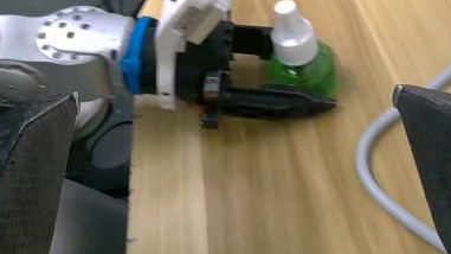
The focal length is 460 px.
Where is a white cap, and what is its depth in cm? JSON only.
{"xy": [295, 40], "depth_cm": 29.4}
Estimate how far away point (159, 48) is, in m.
0.304
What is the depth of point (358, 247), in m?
0.259
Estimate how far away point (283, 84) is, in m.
0.319
